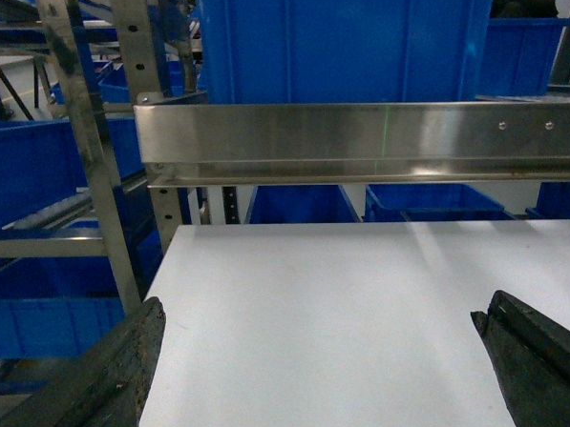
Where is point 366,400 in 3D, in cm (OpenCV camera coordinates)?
(6.7, 15.4, 31.1)

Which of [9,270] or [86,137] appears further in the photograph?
[9,270]

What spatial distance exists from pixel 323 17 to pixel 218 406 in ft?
1.31

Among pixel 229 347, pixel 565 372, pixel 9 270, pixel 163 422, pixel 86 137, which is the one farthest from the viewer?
pixel 9 270

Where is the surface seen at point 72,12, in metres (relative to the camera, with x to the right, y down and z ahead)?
(-0.271, -0.257, 0.507)

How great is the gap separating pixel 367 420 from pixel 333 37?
0.38 meters

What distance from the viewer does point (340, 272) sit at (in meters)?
0.47

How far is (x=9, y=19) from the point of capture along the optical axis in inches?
29.61

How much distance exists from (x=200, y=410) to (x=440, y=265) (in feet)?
1.06

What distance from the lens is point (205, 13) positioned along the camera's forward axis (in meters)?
0.43

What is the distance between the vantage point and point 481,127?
460mm

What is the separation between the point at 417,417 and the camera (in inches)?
11.66

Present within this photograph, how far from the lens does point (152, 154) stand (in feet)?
1.58

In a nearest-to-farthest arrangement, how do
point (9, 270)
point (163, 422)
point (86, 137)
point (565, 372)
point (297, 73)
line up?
point (565, 372) → point (163, 422) → point (297, 73) → point (86, 137) → point (9, 270)

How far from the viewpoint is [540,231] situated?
1.768 ft

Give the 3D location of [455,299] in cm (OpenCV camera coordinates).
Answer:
(18.8, 9.5, 41.8)

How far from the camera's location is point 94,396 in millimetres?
69

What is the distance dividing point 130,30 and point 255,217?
778mm

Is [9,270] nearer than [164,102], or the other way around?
[164,102]

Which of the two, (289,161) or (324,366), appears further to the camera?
(289,161)

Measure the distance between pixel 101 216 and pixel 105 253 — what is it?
0.07 m

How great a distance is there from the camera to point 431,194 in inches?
59.34

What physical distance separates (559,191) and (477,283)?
0.80 meters
